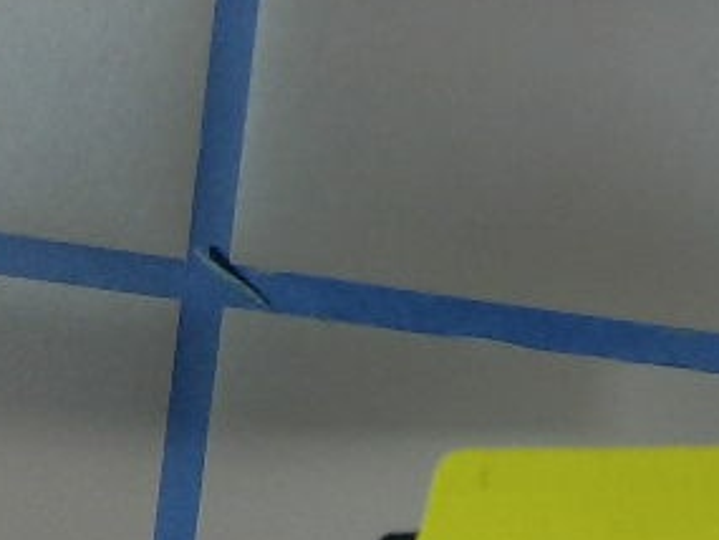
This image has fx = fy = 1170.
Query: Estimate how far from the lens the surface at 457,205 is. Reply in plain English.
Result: The depth is 11.1 in.
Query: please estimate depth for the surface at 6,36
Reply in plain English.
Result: About 11.4 in from the camera.
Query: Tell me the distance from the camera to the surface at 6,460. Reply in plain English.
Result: 12.4 in or so.
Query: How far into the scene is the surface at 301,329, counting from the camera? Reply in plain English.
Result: I'd say 11.5 in.
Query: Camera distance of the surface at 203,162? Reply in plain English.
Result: Roughly 11.4 in from the viewpoint.
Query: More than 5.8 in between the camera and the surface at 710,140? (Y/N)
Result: Y
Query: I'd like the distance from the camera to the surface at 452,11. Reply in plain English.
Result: 10.7 in or so.
